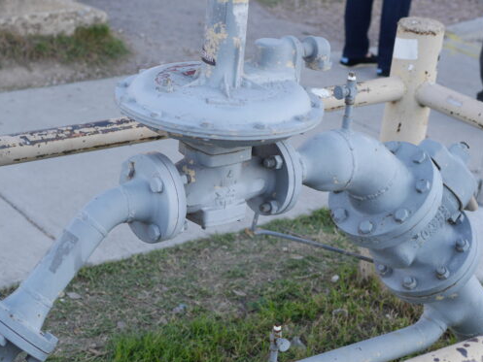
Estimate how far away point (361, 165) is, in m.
2.03
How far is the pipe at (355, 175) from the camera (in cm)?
209.0
